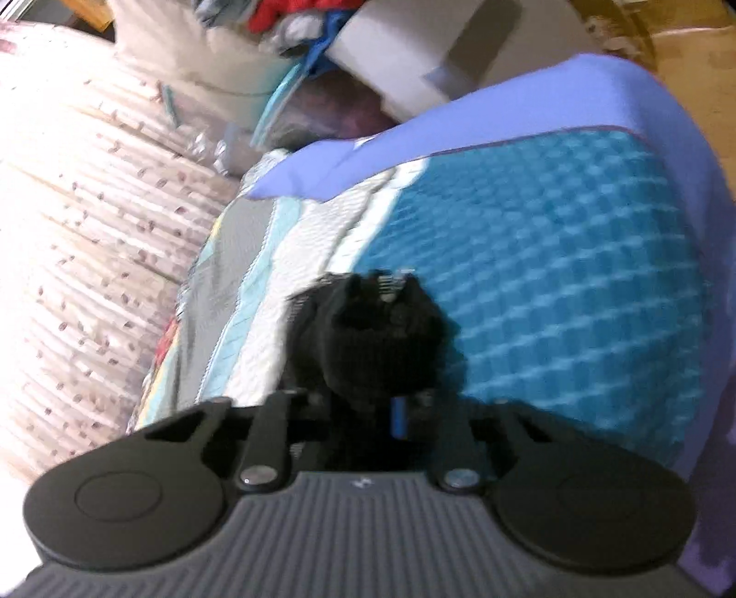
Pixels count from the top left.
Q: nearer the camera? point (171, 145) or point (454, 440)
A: Point (454, 440) is closer.
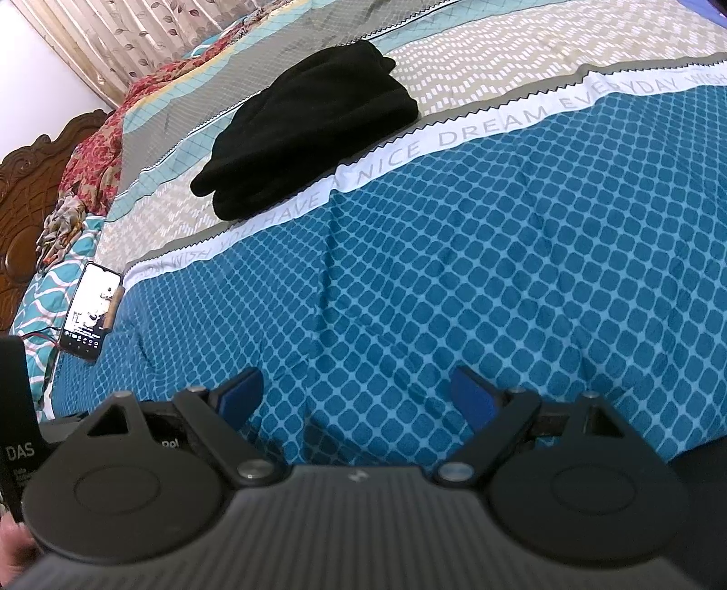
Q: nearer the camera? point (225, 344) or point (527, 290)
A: Point (527, 290) is closer.
